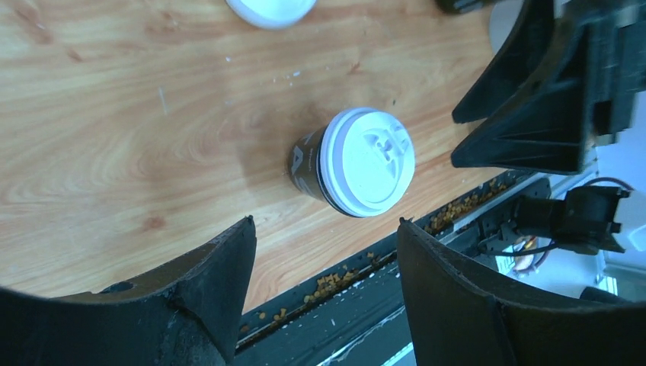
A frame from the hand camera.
(1) Roughly how far is the surface at (234, 215) from the surface at (273, 105) in the actual scene, in metres?
Solution: approx. 0.115 m
(2) What distance is the surface at (561, 219) from the camera at, in metres?
Solution: approx. 0.464 m
(3) please estimate depth for the surface at (579, 293)
Report lengths in metres.
Solution: approx. 0.678 m
